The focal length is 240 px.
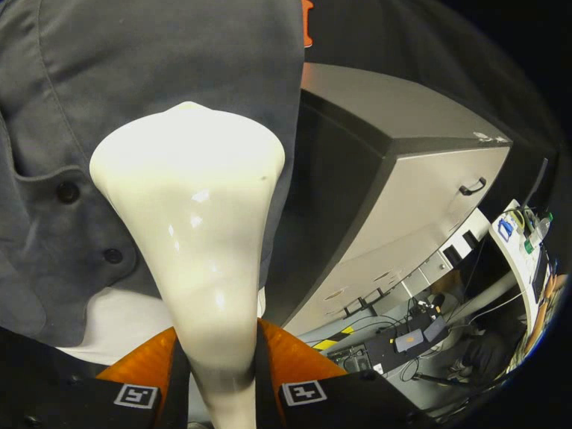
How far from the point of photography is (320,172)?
206 mm

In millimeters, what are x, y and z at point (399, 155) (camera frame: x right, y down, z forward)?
(81, -46, 153)

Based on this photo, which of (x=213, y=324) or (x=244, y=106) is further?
(x=244, y=106)

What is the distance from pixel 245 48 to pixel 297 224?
0.686ft

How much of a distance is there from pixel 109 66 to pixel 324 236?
0.244 metres

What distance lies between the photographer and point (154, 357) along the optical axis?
0.083 metres

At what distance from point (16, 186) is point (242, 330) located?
0.176 m

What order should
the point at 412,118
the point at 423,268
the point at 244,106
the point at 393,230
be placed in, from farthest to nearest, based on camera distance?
the point at 423,268, the point at 393,230, the point at 412,118, the point at 244,106

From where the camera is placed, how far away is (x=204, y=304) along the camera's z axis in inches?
3.93

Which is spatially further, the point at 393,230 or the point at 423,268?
the point at 423,268

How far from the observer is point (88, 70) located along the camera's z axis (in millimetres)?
83

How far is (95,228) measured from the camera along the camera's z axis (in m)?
0.134

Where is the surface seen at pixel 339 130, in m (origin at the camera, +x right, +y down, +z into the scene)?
(0.041, -0.068, 0.164)

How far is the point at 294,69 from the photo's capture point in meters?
0.148

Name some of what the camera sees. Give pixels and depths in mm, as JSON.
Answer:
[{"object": "trumpet", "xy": [192, 248], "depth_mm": 103}]

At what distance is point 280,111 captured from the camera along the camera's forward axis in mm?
168

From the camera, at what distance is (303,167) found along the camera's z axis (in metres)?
0.220
